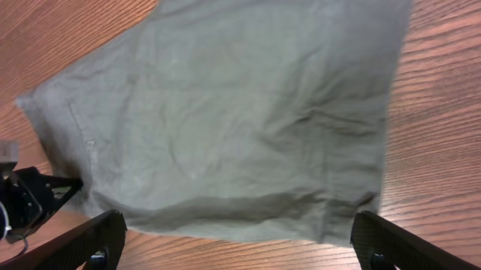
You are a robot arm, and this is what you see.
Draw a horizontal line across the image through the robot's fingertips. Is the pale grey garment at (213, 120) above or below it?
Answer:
Above
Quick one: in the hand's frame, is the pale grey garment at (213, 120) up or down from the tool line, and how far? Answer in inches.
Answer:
Down: 1.6 inches
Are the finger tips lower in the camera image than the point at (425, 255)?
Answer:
No
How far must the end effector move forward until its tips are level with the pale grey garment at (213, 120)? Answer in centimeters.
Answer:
21.2 centimeters
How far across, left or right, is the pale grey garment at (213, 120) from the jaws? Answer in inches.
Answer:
Left: 1.3 inches
